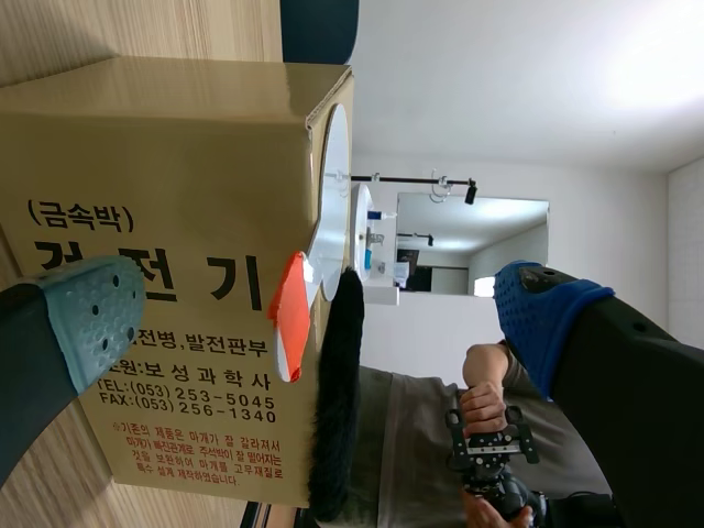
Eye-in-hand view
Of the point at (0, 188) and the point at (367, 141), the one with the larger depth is the point at (367, 141).
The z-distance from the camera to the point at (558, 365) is 0.09 m.
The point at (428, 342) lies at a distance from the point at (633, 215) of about 1.39 m.
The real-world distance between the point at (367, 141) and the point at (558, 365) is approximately 2.43 m.
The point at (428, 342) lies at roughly 2.54 m from the camera.
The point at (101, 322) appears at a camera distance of 0.09 m.
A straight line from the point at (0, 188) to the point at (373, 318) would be 2.48 m long.
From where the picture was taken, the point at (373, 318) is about 2.57 m away.
